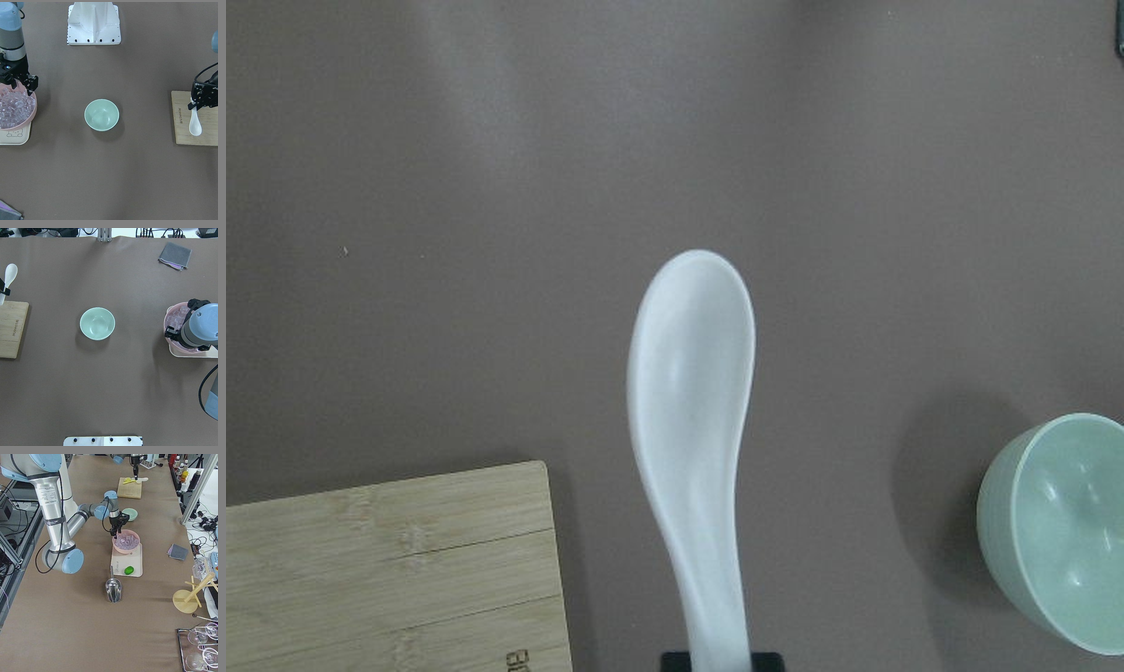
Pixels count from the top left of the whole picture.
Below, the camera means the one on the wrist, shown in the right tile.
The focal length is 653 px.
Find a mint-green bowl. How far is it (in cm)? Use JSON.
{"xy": [1060, 530], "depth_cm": 42.1}
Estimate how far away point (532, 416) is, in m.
0.343
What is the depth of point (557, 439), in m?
0.344
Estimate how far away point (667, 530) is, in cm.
14.6
